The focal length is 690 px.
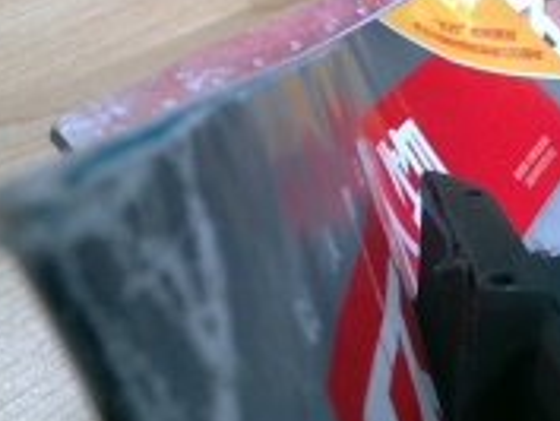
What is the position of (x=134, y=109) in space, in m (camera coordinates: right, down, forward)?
(-0.031, -0.022, 0.147)

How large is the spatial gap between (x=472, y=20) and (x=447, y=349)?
5.49 inches

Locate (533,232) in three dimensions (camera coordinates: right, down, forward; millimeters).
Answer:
(64, 5, 169)

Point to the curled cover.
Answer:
(185, 254)

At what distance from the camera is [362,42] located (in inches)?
6.77

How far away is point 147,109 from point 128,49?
0.055 metres

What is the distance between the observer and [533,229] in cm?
16.9

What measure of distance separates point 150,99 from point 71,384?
6.5 centimetres

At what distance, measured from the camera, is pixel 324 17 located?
18.1 cm

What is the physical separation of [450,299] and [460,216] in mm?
12

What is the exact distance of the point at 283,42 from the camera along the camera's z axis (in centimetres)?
17.4

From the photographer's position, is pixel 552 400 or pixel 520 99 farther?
pixel 520 99

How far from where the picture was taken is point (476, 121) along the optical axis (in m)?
0.175

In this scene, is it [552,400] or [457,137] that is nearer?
[552,400]

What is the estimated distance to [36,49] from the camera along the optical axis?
185 millimetres

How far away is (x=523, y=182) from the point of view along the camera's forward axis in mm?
174

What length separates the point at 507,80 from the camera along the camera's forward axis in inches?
7.38
